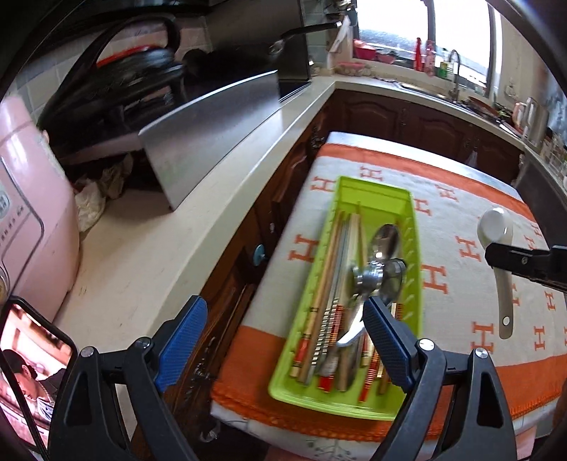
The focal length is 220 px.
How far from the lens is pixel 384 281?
212 mm

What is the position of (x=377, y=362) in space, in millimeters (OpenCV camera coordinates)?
(94, 121, 176)

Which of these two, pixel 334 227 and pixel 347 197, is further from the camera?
pixel 347 197

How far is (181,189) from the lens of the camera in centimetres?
20.2

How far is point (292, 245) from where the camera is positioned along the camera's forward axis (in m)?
0.286

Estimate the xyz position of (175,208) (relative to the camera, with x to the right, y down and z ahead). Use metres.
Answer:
(-0.108, -0.032, 0.201)

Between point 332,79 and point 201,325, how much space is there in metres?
1.035

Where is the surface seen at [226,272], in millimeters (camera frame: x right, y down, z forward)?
(-70, 41, 268)

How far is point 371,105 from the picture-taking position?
77.2 centimetres

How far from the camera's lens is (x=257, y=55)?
44.7 centimetres

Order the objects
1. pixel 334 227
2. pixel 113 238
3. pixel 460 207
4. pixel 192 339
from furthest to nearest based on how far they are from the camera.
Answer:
pixel 460 207, pixel 334 227, pixel 113 238, pixel 192 339

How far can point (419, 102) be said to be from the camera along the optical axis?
665 millimetres

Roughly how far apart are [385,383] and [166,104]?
0.480 meters

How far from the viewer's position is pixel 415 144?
818 mm

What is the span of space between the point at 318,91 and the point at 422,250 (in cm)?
55.3

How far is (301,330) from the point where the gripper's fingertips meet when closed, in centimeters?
8.7

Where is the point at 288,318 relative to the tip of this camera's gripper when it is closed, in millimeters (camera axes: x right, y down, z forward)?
(7, 49, 90)

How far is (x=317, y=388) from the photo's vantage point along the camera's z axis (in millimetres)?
168

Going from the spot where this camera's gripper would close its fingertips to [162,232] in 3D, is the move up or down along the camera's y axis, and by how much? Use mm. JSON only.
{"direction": "up", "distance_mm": 42}

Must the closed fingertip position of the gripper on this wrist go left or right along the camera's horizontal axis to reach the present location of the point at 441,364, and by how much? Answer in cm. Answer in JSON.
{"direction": "right", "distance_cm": 5.8}

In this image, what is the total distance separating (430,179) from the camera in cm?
37.8

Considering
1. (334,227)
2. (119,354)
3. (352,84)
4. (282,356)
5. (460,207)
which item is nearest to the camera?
(119,354)

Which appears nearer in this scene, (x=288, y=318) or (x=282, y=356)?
(x=282, y=356)

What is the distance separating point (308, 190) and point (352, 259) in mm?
155

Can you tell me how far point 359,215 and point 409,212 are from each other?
0.075 m

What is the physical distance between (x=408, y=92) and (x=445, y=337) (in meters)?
0.957

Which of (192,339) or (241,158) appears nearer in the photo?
(192,339)
